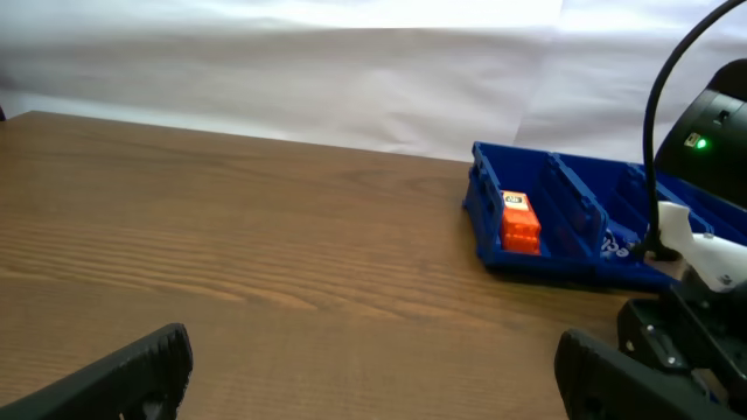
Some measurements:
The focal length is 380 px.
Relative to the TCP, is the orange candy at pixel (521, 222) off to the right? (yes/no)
yes
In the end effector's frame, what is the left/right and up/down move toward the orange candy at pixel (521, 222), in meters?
right: 0.144m, down: 0.113m
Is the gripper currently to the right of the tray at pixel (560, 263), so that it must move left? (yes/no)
no
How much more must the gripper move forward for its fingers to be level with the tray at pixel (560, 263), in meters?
0.246m
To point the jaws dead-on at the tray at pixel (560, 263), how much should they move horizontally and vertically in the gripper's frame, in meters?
right: 0.175m, down: 0.135m
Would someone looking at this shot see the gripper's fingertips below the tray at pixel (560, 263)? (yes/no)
yes
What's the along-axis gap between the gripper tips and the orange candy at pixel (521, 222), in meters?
0.287m
